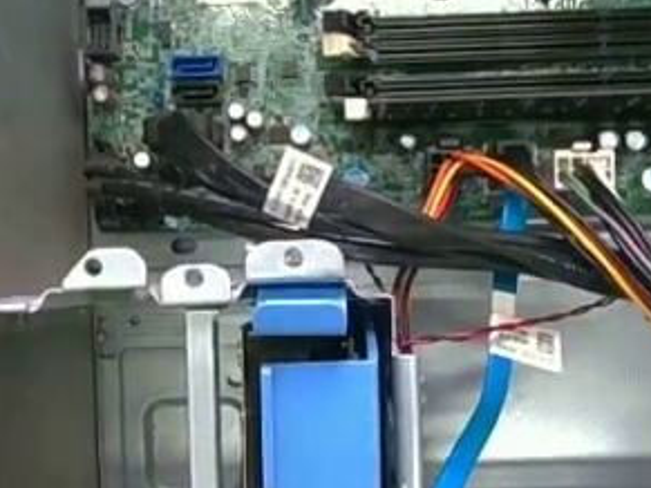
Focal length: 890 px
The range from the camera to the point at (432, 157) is 27.9cm.
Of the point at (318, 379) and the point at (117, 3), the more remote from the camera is the point at (117, 3).
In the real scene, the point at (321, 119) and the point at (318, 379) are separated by 15.5cm, point to point.
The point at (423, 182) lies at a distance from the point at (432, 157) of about 1.8cm.
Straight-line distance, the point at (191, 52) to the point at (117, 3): 3.0cm.
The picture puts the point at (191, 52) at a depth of 30.1cm.
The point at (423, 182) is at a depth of 29.6cm.
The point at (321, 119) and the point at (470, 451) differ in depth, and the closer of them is the point at (470, 451).
